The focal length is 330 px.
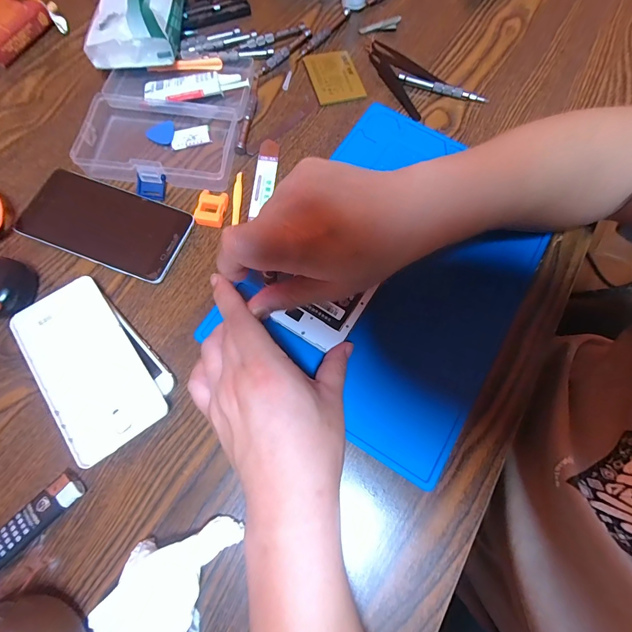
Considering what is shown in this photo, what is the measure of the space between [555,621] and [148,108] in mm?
541

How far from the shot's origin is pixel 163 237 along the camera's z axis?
31.1 cm

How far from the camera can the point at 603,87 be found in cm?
39.8

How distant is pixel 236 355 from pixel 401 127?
0.312 meters

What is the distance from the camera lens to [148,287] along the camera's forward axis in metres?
0.302

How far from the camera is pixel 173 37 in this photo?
1.230 ft

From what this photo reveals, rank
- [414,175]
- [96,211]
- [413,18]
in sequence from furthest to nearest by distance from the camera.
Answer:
[413,18] → [96,211] → [414,175]

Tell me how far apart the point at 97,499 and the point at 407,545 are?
0.233 m

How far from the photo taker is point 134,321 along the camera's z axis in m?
0.293

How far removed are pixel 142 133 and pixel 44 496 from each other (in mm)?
346

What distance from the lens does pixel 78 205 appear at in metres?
0.318

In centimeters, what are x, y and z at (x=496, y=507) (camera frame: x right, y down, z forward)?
(17.6, 18.7, 32.5)

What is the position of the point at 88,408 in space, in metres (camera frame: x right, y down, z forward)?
(-0.177, 0.072, 0.259)

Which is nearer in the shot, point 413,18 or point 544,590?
point 544,590

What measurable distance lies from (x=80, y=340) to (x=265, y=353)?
17.5 centimetres

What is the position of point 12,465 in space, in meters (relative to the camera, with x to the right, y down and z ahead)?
(-0.233, 0.115, 0.256)

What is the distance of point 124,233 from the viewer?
0.313 m

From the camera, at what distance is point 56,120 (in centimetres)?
35.8

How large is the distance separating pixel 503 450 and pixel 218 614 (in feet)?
0.798

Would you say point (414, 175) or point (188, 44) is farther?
point (188, 44)

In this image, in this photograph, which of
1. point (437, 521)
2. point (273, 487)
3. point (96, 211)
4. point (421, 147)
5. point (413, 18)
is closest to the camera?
point (273, 487)

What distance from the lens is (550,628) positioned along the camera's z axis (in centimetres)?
20.6

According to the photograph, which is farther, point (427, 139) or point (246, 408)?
point (427, 139)
